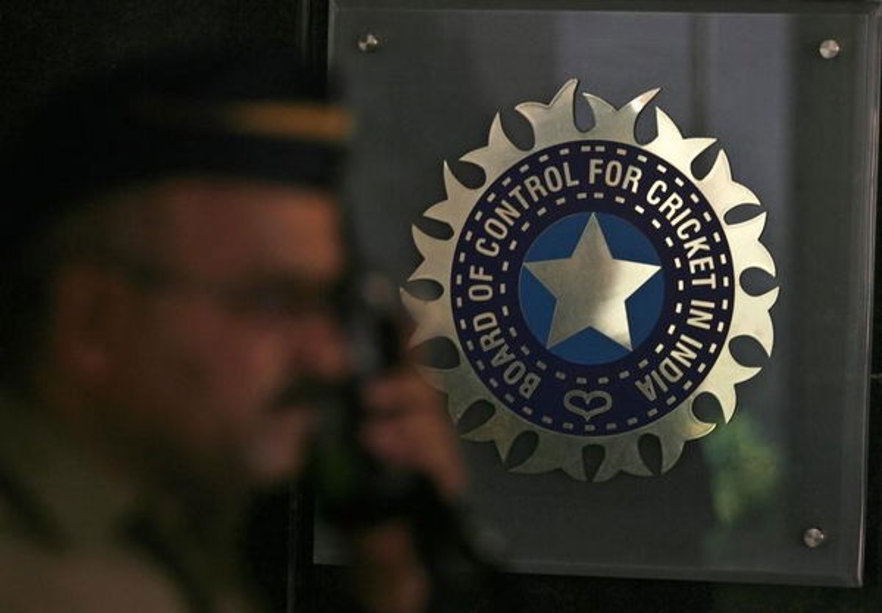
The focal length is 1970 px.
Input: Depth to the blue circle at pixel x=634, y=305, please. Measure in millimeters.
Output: 1671 mm
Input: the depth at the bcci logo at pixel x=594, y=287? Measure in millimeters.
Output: 1669 mm
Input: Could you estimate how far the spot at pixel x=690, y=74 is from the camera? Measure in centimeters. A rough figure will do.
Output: 168 cm
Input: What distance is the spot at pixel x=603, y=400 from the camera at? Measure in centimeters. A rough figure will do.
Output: 167 cm
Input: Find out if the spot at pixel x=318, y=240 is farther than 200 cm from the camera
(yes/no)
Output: no
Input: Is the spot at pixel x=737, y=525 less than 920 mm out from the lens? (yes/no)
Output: no
